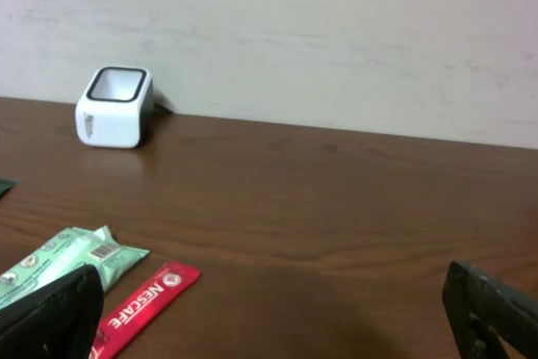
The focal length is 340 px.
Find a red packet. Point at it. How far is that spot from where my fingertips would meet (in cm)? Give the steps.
Where the fingertips would meet: pixel (266, 294), depth: about 9.5 cm
Red packet: pixel (121, 326), depth: about 24.6 cm
Ahead = object depth - fingertip depth = 24.6 - 9.5 = 15.1 cm
Right of the fingertips: about -10.7 cm
Down from the fingertips: about 8.0 cm
Total distance = sqrt(ahead^2 + right^2 + down^2) = sqrt(15.1^2 + (-10.7)^2 + 8.0^2) = 20.2 cm
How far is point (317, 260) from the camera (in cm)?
33.5
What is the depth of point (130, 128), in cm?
46.7
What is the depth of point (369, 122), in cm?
58.8
